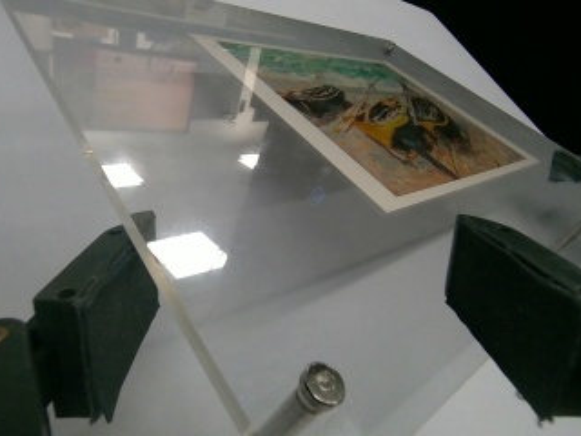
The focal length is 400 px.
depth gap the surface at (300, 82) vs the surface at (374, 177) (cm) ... 6
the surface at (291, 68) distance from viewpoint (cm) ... 20
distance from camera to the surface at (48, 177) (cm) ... 13
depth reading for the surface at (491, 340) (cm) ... 9
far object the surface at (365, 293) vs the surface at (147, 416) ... surface at (365, 293)
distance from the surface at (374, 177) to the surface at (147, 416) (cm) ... 10
